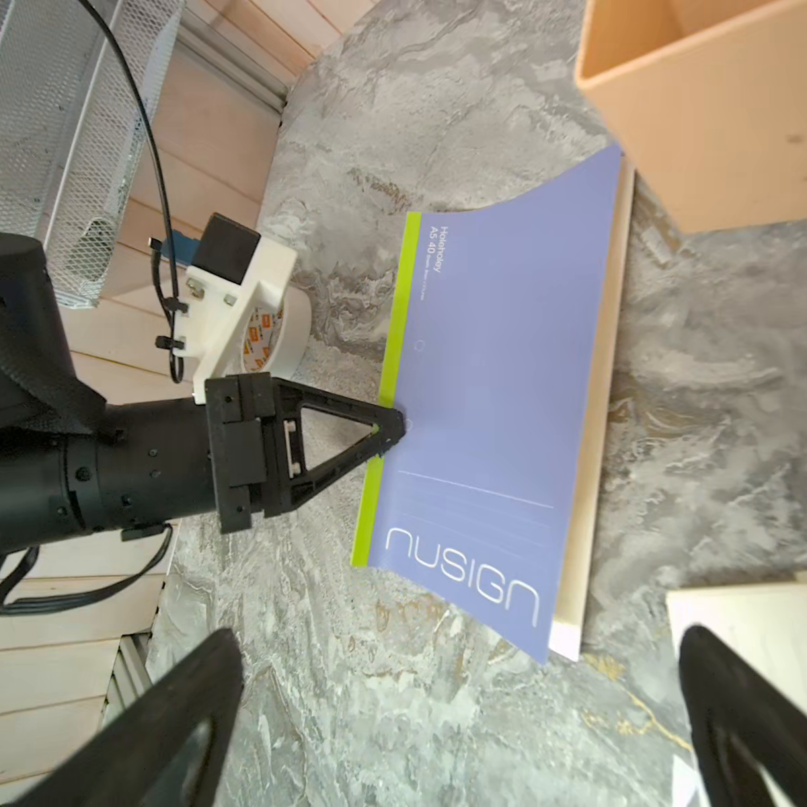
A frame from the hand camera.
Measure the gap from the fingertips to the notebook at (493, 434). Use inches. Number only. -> 5.9
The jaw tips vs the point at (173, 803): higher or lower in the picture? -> higher
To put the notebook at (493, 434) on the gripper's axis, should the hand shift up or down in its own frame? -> down
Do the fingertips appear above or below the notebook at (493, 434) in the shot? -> below
